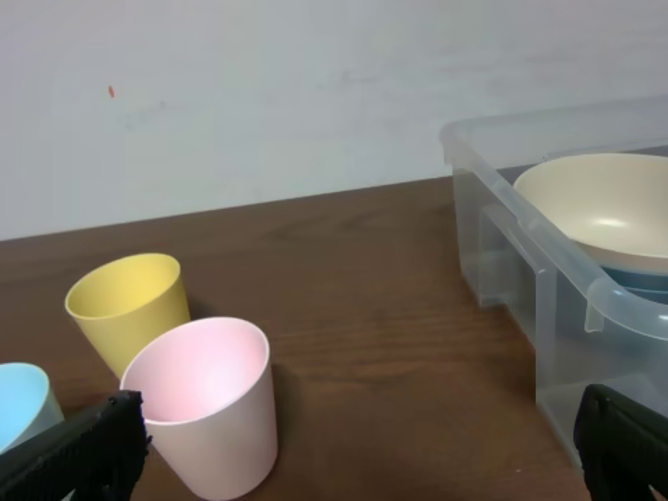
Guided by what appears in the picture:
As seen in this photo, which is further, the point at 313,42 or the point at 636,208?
the point at 313,42

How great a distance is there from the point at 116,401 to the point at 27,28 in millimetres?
586

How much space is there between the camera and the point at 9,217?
2.041 ft

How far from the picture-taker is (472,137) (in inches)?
14.42

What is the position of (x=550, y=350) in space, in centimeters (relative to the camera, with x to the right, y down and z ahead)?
(12.6, 5.8, 25.7)

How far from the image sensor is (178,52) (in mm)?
530

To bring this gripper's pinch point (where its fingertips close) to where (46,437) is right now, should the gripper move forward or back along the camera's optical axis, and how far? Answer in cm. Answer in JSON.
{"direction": "back", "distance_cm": 2.0}

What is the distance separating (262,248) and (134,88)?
251 millimetres

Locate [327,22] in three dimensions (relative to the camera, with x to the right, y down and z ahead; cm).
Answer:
(-0.7, -26.3, 52.1)

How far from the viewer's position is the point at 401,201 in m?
0.576

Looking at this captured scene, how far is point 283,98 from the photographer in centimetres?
56.2

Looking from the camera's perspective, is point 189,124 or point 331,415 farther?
point 189,124

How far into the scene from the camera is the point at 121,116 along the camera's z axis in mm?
563

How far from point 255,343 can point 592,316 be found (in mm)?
172

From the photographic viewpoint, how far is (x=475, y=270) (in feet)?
1.236

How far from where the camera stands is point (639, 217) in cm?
37.7

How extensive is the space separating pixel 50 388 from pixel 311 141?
1.408 feet

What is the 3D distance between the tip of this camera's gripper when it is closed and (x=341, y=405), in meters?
0.229

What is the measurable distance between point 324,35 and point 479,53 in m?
0.190

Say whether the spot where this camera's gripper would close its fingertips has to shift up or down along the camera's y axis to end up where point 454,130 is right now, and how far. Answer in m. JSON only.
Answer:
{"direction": "up", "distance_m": 0.133}

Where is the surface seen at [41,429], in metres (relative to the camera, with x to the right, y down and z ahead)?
(-0.145, 0.088, 0.227)

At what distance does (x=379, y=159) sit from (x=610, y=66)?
31.8cm

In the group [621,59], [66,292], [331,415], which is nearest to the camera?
[331,415]

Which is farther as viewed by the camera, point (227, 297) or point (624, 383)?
point (227, 297)

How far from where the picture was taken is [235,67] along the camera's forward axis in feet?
1.776

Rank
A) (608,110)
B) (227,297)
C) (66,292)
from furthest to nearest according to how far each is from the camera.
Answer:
(66,292)
(227,297)
(608,110)

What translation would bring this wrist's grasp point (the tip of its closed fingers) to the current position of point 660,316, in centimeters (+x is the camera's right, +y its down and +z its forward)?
(12.2, -0.9, 7.1)
